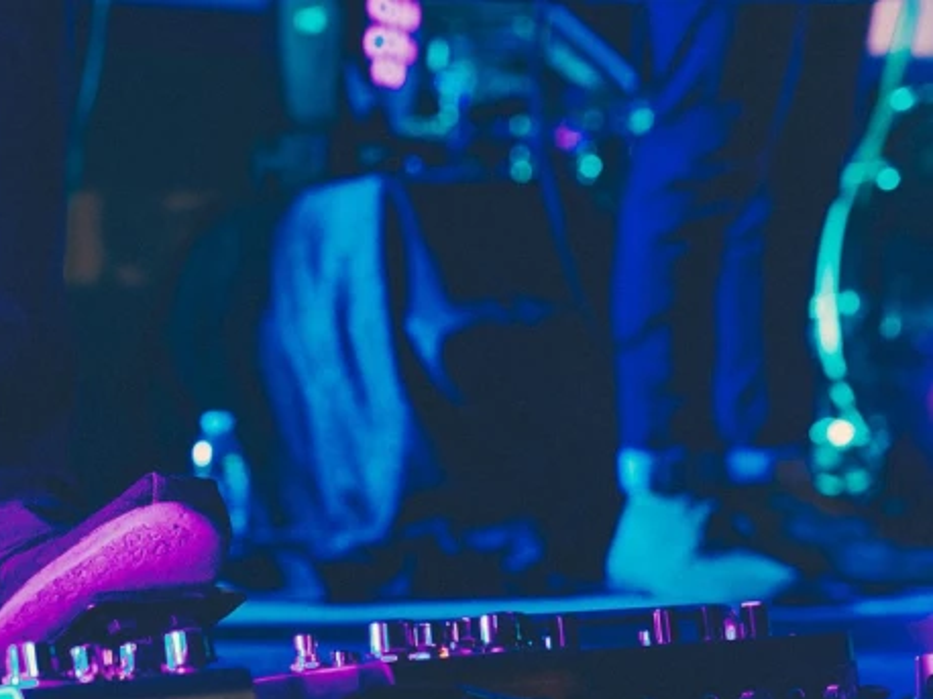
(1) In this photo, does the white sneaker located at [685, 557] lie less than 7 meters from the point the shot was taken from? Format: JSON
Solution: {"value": true}
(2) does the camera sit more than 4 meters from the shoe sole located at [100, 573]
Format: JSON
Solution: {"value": false}
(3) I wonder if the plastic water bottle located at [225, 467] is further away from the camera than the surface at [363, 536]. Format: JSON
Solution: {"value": true}
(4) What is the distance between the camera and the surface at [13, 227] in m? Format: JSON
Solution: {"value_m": 1.95}
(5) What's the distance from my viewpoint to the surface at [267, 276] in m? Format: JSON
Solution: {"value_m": 3.92}
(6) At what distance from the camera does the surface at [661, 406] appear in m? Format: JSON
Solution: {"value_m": 3.39}
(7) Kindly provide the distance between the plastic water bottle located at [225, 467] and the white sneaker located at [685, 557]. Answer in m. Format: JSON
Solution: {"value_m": 1.17}
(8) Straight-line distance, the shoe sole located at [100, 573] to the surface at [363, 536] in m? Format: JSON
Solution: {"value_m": 2.02}
